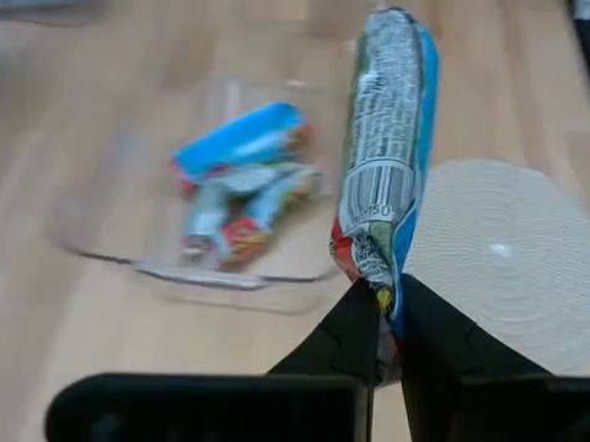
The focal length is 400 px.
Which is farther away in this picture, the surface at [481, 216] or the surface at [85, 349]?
The surface at [481, 216].
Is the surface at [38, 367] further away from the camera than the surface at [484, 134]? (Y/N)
N.
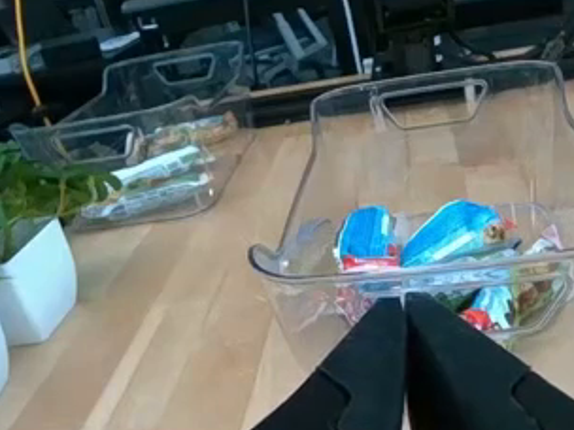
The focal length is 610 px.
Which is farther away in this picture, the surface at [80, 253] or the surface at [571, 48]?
The surface at [571, 48].
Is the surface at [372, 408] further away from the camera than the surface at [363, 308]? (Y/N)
N.
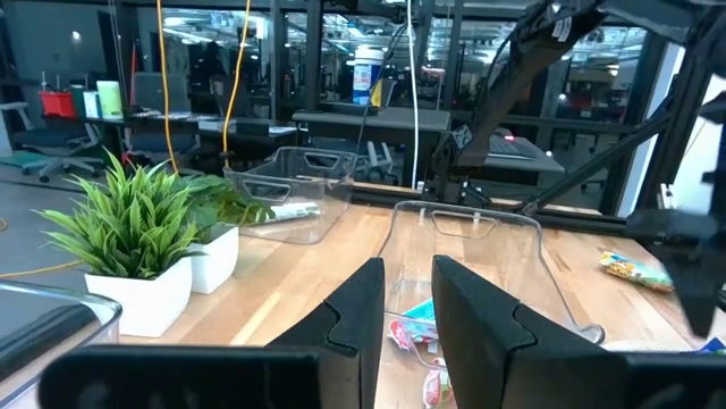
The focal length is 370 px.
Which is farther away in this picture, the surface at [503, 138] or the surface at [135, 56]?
The surface at [135, 56].
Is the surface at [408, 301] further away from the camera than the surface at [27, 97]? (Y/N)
N.
